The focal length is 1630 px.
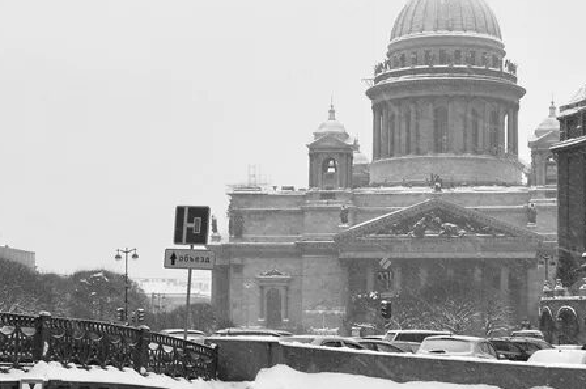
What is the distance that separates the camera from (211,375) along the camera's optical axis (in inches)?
998

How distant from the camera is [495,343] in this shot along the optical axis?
47693mm

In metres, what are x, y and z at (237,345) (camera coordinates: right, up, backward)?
(-0.87, -2.36, -25.51)

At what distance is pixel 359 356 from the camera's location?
27731 mm

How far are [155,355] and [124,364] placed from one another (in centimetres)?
94

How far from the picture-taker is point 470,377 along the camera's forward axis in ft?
95.7

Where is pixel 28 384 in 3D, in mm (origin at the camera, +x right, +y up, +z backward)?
(-3342, -2393, -20452)

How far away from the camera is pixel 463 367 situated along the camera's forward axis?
29.2 meters

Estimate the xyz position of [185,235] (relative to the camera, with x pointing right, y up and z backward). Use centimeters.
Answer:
(-168, -63, -2537)

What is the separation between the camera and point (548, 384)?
97.3 ft

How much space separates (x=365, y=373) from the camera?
91.5ft

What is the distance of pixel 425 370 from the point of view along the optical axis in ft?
94.5

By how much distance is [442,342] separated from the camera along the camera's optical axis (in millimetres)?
39441
